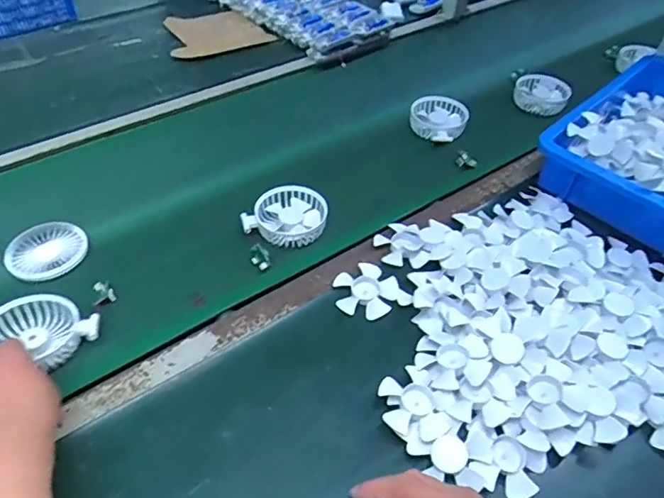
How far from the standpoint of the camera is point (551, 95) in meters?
0.901

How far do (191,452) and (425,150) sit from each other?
0.573m

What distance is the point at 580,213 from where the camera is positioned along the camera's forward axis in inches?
27.70

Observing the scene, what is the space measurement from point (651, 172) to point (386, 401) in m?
0.435

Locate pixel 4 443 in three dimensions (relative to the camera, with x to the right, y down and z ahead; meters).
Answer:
(-0.235, 0.139, 0.374)

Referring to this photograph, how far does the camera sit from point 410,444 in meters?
0.473

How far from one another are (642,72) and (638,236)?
29.0 cm

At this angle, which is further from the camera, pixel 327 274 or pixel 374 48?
pixel 374 48

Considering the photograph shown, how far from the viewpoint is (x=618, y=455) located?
0.485 metres

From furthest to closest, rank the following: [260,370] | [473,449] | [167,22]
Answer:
[167,22] > [260,370] > [473,449]

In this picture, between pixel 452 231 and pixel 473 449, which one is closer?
pixel 473 449

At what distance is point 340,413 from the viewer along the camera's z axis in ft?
1.614

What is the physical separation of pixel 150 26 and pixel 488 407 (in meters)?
0.976

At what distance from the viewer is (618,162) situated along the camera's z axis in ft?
2.161

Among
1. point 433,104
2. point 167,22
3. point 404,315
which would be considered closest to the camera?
point 404,315

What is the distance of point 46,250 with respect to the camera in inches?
24.39

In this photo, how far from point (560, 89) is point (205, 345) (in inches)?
29.01

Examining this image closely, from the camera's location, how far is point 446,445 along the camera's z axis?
0.468 meters

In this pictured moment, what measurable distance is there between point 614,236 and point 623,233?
0.014 metres

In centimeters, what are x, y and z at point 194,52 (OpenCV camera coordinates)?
(-25.5, -36.6, 97.0)

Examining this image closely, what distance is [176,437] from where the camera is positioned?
477 mm

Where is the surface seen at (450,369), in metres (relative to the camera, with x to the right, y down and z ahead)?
(0.115, 0.117, 0.508)

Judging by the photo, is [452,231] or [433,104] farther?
[433,104]
